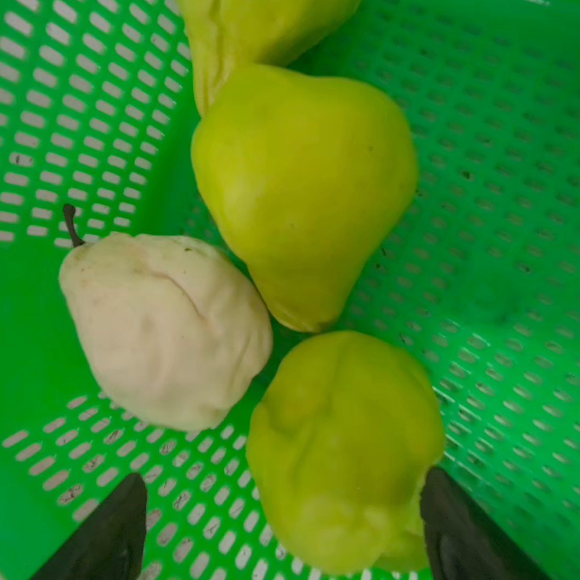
Q1. Tell me: which way should the gripper move sideways to line up with the green pear near (343, 451), left or right?
A1. right

Q2. hey, in this photo is the green pear near (343, 451) on the left or right side of the cream pear near (165, 332)?
A2. right

Q3. which way does the cream pear near (165, 332) move in the image to get to the green pear near (343, 451), up or down?
A3. down

